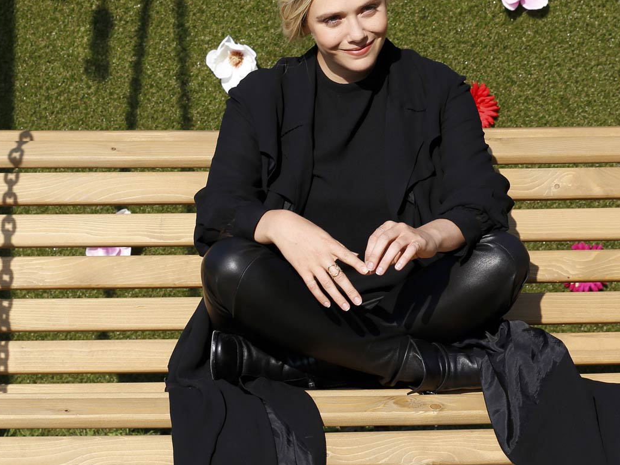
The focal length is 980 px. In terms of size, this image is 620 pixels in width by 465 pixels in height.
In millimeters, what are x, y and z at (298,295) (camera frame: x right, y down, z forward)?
(-28, 151, 2361)

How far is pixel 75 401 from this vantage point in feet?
7.52

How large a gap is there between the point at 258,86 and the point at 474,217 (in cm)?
74

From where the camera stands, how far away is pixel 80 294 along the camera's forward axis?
4179mm

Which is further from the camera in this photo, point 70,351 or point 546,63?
point 546,63

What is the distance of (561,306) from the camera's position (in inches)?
128

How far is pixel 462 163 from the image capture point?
2728 millimetres

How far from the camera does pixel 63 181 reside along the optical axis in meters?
3.22

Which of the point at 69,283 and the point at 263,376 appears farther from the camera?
the point at 69,283

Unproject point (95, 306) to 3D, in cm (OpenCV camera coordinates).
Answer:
(-69, 24, 319)

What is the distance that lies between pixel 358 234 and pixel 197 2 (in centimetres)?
170

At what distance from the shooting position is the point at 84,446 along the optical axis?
225cm

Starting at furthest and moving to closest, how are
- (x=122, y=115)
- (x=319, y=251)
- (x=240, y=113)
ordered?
(x=122, y=115) > (x=240, y=113) > (x=319, y=251)

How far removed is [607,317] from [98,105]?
7.06ft

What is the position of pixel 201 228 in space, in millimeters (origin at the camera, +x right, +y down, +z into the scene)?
(-292, -10, 2636)

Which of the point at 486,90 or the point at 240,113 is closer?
the point at 240,113

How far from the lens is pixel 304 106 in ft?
9.13

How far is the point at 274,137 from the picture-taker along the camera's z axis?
2.72 m

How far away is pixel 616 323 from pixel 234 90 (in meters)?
1.57

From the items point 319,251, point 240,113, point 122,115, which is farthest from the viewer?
point 122,115

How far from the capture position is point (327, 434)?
7.42 ft

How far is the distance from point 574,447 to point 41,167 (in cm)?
190

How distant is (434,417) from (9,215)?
156 centimetres
